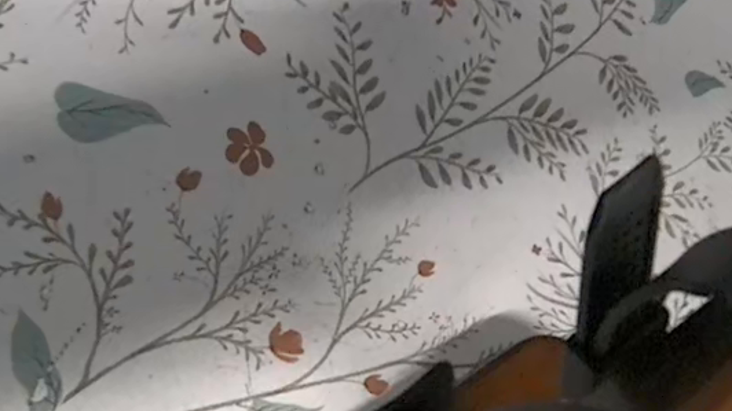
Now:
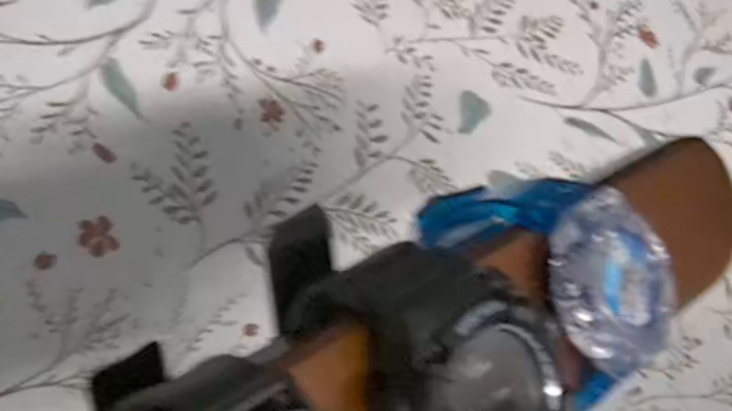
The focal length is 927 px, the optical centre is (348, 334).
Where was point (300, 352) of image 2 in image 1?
[690, 403]
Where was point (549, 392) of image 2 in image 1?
out of view
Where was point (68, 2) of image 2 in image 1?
out of view
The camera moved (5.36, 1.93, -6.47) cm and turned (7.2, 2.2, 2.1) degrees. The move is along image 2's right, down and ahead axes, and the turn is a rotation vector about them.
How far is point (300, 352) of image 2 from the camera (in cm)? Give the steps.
Same point in image 1: (690, 403)
Lens distortion: small
With the camera's turn undone = (690, 403) rotated by (-7.2, -2.2, -2.1) degrees = (660, 508)
Shift in x = 660 − 300 = 360 px
Pixels from centre = 660 − 348 = 312 px
Depth = (focal length × move right − pixels from centre × move ahead) ÷ shift = (927 × 5.36 − 312 × (-6.47)) ÷ 360 = (4968.72 − (-2018.64)) ÷ 360 = 6987.36 ÷ 360 = 19.4 cm
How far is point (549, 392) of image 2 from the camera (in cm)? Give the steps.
Same point in image 1: out of view, so can't triangulate
Depth ≈ 21.1 cm
